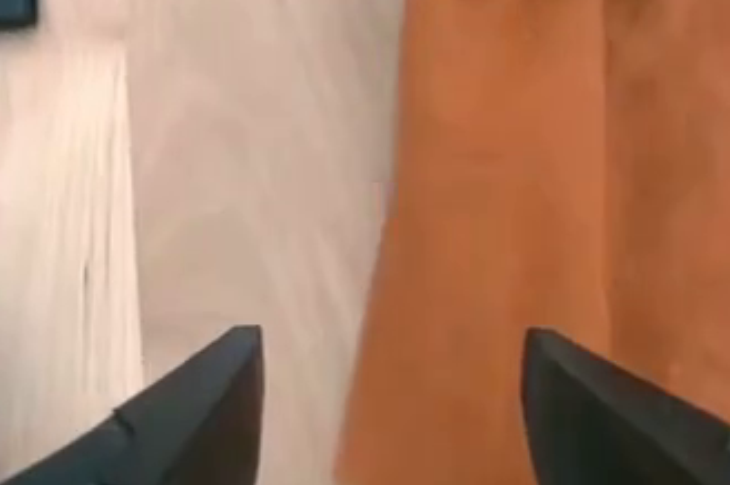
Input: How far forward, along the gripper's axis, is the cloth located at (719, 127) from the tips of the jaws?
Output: 3.6 in
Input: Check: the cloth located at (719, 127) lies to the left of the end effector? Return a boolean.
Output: False
